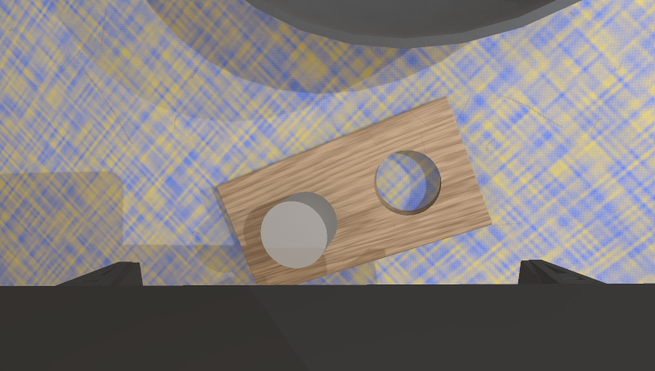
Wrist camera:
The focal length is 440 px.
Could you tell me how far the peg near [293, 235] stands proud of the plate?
~2.1 cm
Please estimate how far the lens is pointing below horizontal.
~74 deg
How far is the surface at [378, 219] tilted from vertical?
~90 deg
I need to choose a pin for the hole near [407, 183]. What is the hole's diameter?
~2.8 cm
